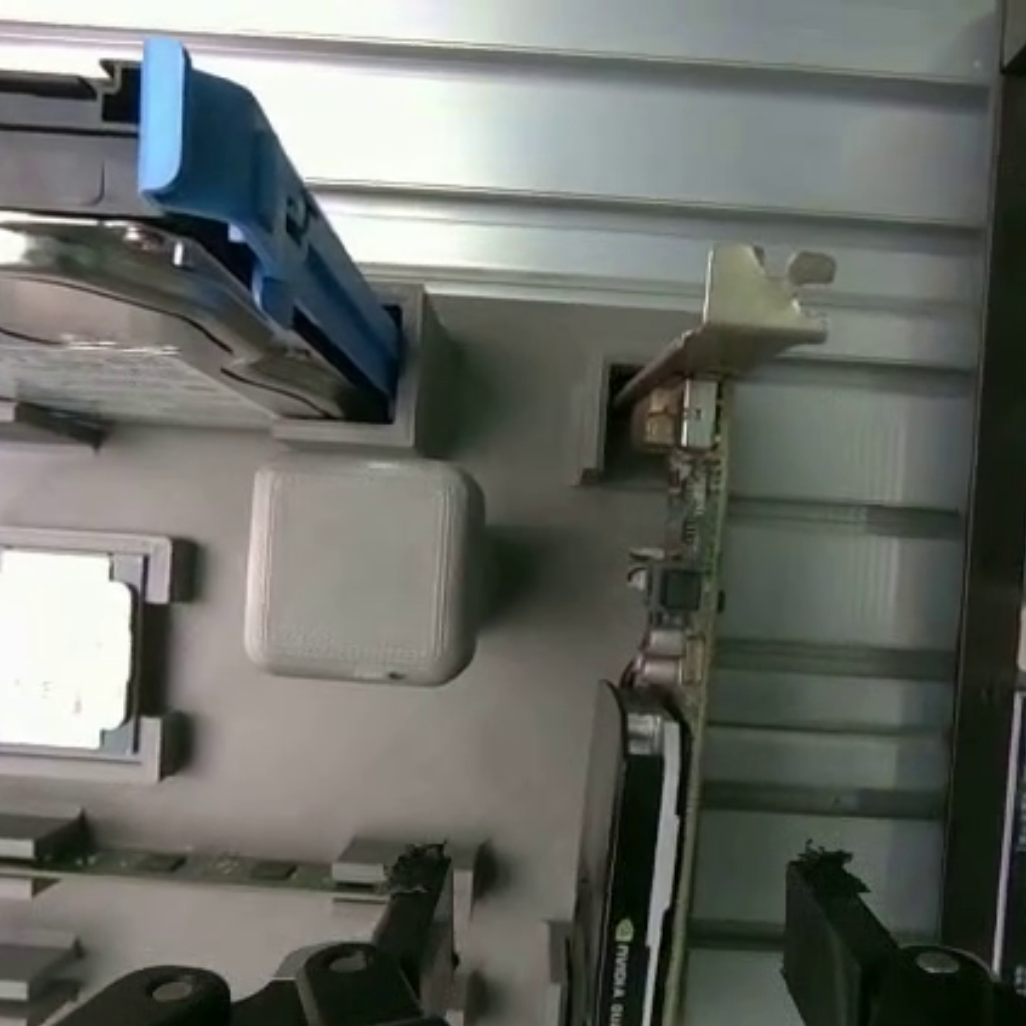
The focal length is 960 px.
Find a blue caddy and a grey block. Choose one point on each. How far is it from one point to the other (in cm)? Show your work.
Blue caddy: at (234, 171), depth ≈ 11.0 cm
Grey block: at (365, 571), depth ≈ 12.0 cm
Gap across the image ≈ 4.8 cm
Depth gap = 12.0 − 11.0 = 1.0 cm
Total distance = √(gap across the image² + depth gap²) = √(4.8² + 1.0²) = 4.9 cm
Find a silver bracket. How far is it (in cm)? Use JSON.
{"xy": [753, 318], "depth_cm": 14.0}
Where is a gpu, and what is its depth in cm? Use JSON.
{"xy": [648, 850], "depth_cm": 18.6}
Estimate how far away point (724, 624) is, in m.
0.27
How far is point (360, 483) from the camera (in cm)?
12.0
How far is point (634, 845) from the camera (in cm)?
18.6
